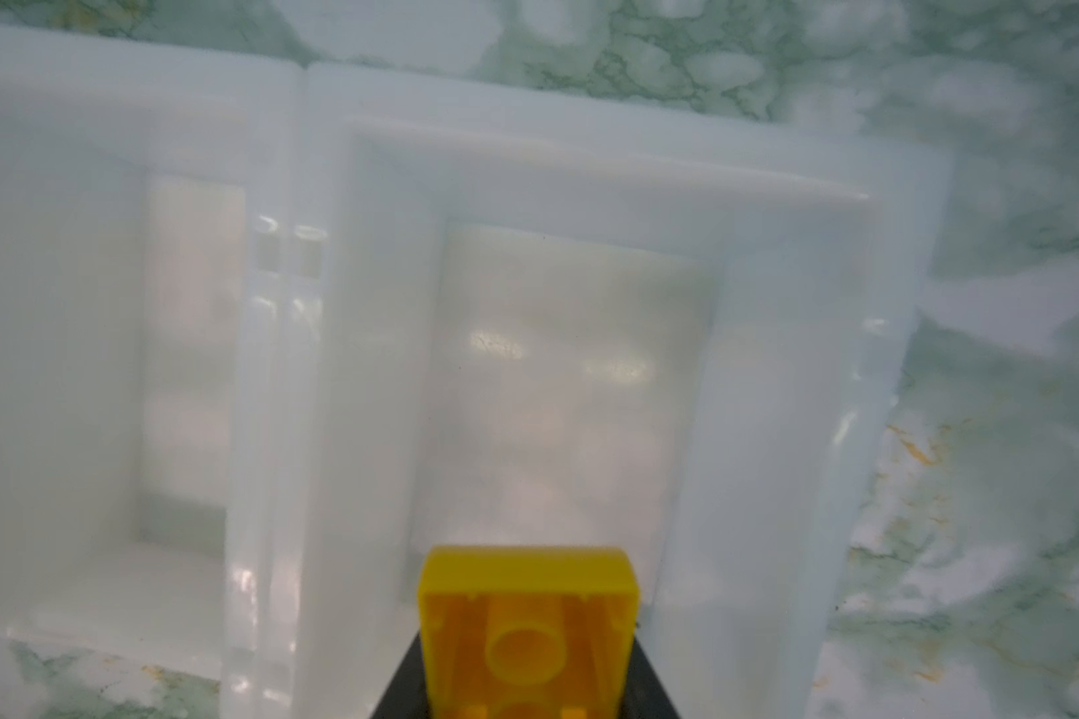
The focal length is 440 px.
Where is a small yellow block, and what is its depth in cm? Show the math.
Pixel: (500, 611)
Edge pixels: (425, 670), (625, 670)
Span in pixels = 625 - 425 = 200 px
True span ≈ 3.0 cm
Distance from the camera = focal length * true span / span in pixels = 440 * 3.0 / 200 = 6.6 cm
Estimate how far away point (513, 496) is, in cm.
17.0
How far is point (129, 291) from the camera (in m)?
0.176
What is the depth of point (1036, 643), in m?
0.161
